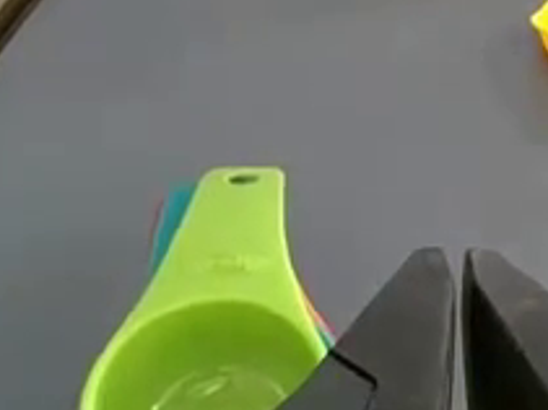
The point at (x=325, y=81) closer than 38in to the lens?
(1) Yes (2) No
1
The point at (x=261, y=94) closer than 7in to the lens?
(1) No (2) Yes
1
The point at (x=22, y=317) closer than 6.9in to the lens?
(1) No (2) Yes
1
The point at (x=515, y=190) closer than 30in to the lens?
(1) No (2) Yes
2
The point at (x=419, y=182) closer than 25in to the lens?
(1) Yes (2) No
1
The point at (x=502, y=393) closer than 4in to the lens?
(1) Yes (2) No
1
